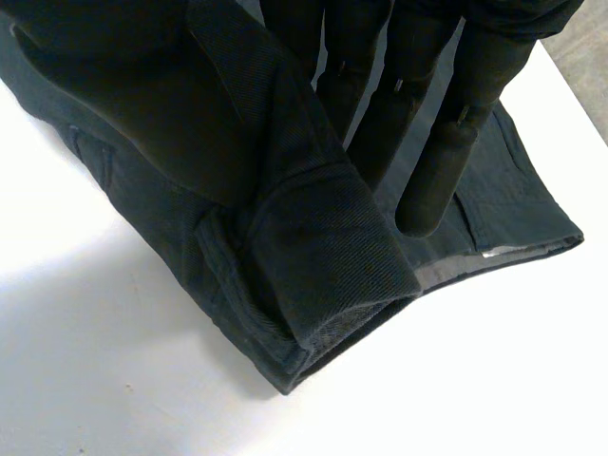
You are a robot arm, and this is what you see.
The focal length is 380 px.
Which is closest to the camera between the spot at column 553, row 63 and the spot at column 569, row 199? Use a full sentence. Comparing the spot at column 553, row 63 with the spot at column 569, row 199, the nearer to the camera is the spot at column 569, row 199.
What's the depth of the spot at column 567, row 94 in this frame? Use a full sentence. In this image, the depth of the spot at column 567, row 94 is roughly 58.7 centimetres.
camera to the spot at column 571, row 125 distance pls
Use a full sentence. The spot at column 571, row 125 is at a depth of 55.1 centimetres.
How far away from the viewer does the spot at column 556, row 65 sit? Use a full sentence. The spot at column 556, row 65 has a depth from the camera of 61.4 centimetres.
I need the actual distance from the spot at column 553, row 63 to the spot at column 569, row 199, not the on-screen one. Use a full sentence. The actual distance between the spot at column 553, row 63 and the spot at column 569, row 199 is close to 27.8 centimetres.
